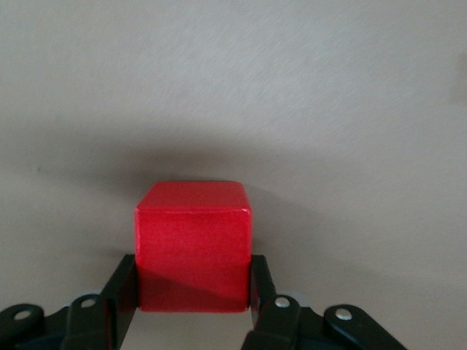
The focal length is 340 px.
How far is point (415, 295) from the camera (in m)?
0.188
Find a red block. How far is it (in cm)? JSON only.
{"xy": [193, 225], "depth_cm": 14.1}
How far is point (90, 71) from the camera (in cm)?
17.1
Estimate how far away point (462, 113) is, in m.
0.176
